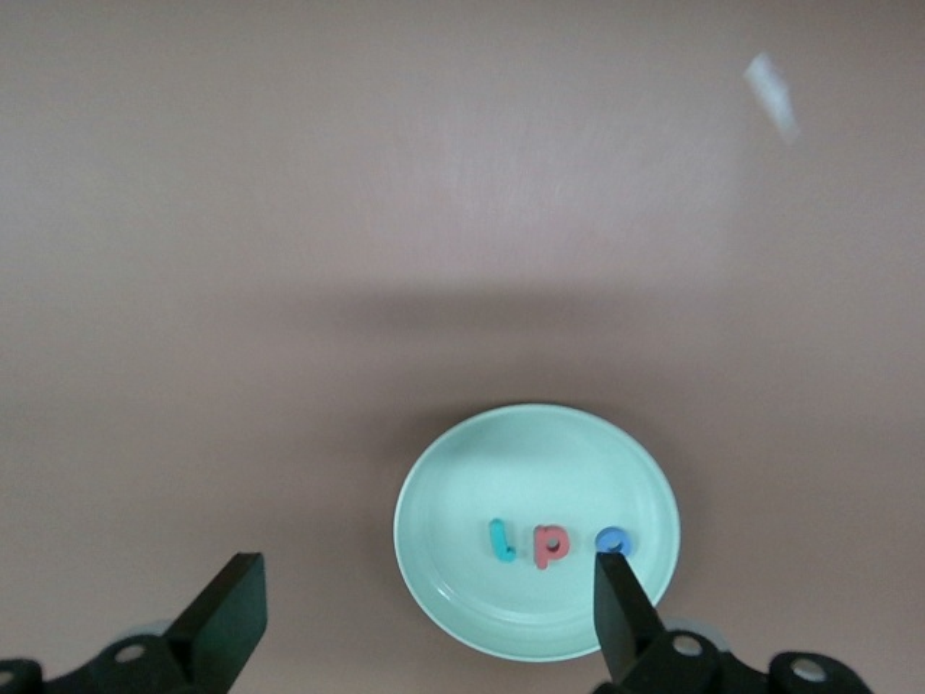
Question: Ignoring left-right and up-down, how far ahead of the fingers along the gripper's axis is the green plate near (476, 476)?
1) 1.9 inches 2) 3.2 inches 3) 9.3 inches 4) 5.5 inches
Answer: 3)

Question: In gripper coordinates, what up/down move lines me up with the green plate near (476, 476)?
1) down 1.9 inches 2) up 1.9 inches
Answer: 1)

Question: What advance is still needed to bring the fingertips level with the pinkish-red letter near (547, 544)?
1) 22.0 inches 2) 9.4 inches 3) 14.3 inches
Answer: 2)

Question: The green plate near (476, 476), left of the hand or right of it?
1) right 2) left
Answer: 1)

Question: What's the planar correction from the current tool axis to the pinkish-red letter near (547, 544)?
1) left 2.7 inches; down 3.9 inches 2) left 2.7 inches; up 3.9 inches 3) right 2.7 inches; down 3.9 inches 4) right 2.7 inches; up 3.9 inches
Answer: 3)

